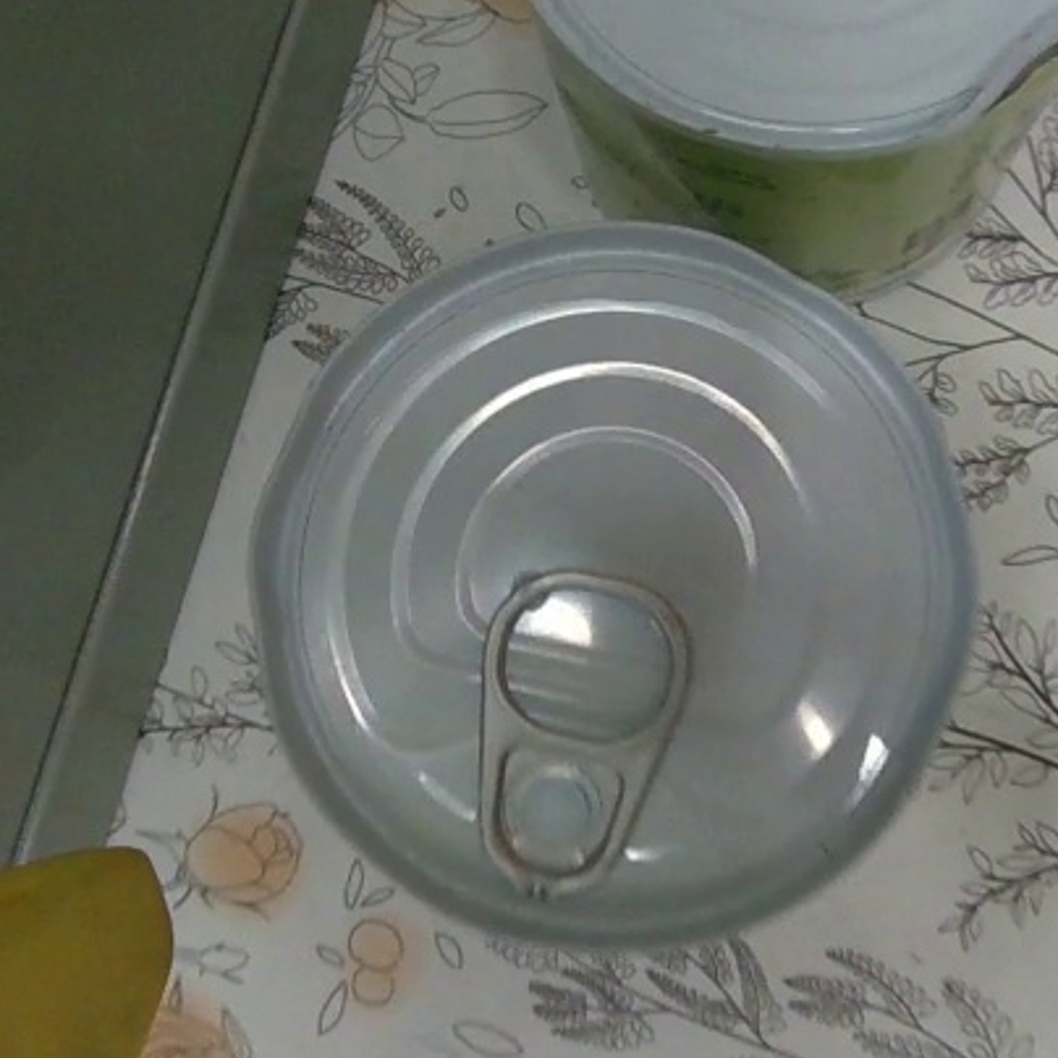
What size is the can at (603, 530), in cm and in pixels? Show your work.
Real size ≈ 7.3 cm
Edge pixels: (560, 234), (665, 942)
Apparent size = sqrt((665 - 560)^2 + (942 - 234)^2) = 716 px
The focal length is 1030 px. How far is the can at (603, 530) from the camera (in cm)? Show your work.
Depth = focal length * real size / apparent size = 1030 * 7.3 / 716 = 10.5 cm
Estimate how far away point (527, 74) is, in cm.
17.5
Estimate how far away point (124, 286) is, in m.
0.135
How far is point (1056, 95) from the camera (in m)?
0.169
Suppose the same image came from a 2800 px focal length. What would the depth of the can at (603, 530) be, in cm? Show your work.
Depth = focal length * real size / apparent size = 2800 * 7.3 / 716 = 28.5 cm
